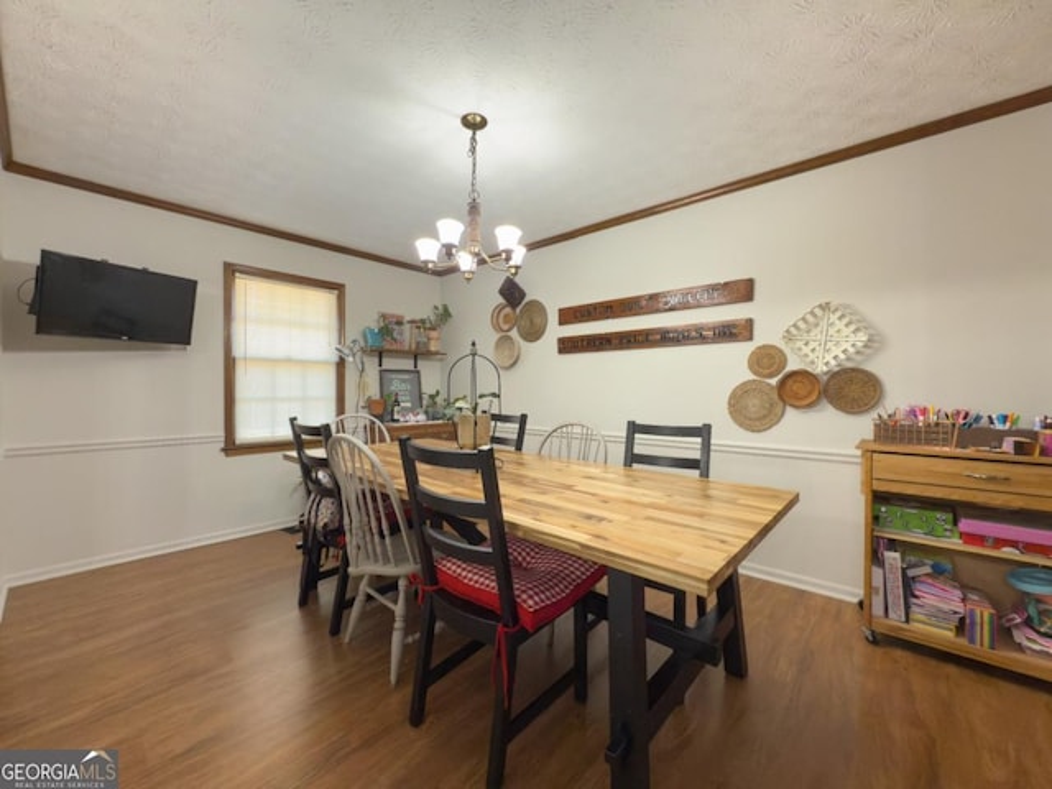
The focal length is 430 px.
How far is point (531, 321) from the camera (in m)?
3.863
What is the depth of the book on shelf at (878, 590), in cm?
197.3
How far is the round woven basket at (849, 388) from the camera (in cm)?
232.4
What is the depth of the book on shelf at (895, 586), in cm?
193.8
